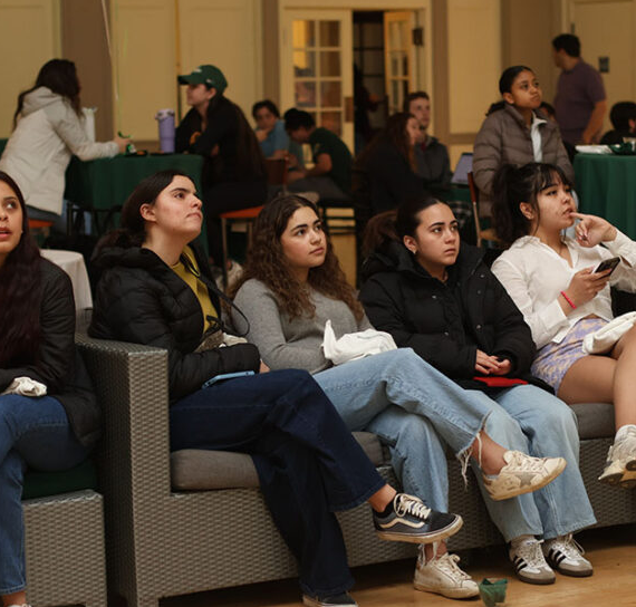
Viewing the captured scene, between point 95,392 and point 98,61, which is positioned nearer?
point 95,392

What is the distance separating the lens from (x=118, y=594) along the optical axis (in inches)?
190

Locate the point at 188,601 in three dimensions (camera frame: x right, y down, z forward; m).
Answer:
(-0.34, 0.77, 4.94)

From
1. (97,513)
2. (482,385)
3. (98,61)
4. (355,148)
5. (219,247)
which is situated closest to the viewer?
(97,513)

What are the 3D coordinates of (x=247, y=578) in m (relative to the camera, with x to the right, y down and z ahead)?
(-0.18, 0.68, 4.73)

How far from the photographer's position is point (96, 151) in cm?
1056

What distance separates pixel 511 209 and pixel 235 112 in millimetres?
4856

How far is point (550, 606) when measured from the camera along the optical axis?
15.5 ft

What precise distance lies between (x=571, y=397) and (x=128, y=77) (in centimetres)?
1039

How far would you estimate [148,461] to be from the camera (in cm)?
452

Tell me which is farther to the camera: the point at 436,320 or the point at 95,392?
the point at 436,320

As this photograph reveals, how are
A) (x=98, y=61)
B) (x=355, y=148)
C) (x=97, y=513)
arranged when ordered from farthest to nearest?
(x=355, y=148) > (x=98, y=61) > (x=97, y=513)

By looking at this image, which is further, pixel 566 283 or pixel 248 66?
pixel 248 66

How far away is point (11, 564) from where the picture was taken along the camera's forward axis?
14.0ft

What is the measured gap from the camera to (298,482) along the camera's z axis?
465 centimetres

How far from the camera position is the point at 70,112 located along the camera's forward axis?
10504 mm

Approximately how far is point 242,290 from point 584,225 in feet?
4.17

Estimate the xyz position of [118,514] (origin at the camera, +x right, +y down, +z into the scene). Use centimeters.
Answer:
(-48, 51, 464)

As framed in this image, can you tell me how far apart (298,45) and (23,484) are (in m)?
12.6

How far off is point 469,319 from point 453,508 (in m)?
0.82

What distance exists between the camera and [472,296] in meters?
5.74

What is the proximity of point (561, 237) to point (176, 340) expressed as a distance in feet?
5.98

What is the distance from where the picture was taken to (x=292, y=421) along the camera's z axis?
4603 millimetres
